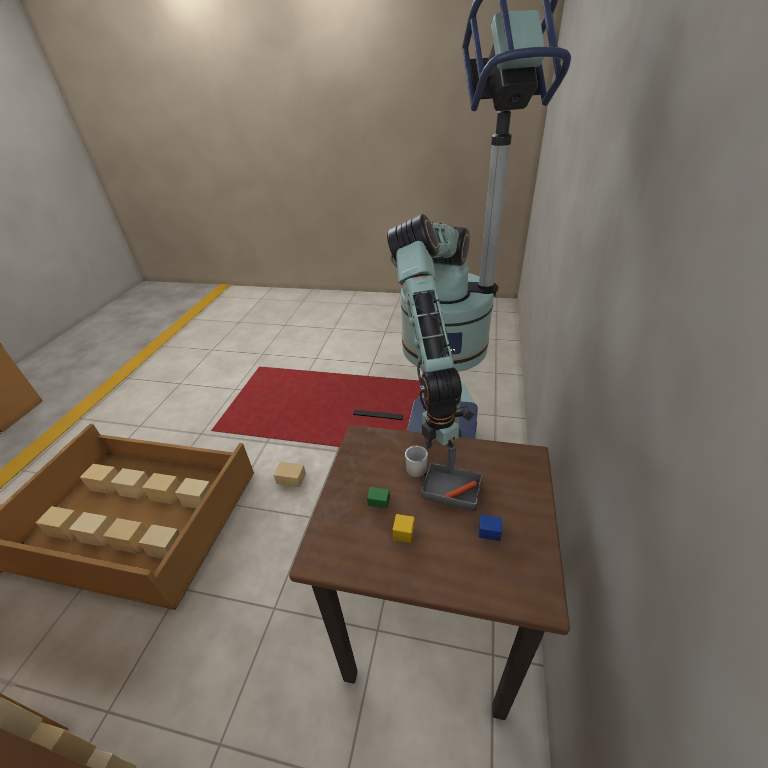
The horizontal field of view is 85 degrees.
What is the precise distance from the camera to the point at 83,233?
3587 mm

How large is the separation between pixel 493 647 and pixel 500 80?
1781 millimetres

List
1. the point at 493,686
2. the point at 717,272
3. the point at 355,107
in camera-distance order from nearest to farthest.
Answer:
the point at 717,272, the point at 493,686, the point at 355,107

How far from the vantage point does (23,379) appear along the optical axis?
2638 millimetres

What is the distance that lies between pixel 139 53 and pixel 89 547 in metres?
3.353

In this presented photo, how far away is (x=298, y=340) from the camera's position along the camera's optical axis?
3206 mm

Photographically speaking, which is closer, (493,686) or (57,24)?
(493,686)

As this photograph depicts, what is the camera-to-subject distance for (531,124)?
2.773 m

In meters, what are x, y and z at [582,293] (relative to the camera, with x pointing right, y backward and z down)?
(0.655, -1.373, -0.299)

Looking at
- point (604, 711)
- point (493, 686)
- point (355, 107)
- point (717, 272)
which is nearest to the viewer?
point (717, 272)

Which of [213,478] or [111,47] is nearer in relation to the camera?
[213,478]

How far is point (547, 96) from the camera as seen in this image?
44.06 inches

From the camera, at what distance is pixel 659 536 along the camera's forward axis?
708mm

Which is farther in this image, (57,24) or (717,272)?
(57,24)

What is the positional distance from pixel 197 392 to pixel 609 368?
8.183 feet

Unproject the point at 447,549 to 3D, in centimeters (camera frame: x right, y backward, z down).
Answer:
(14.7, -96.4, 38.4)

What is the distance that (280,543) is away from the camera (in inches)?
73.24

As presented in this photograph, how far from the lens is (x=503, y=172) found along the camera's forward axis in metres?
1.260

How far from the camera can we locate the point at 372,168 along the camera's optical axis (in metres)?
3.150

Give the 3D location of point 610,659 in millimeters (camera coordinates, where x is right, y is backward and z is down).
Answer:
(473, -868, 575)

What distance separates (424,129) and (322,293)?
5.144 ft

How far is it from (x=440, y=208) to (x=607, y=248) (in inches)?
90.87

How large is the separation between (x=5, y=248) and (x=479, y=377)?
350.5 centimetres
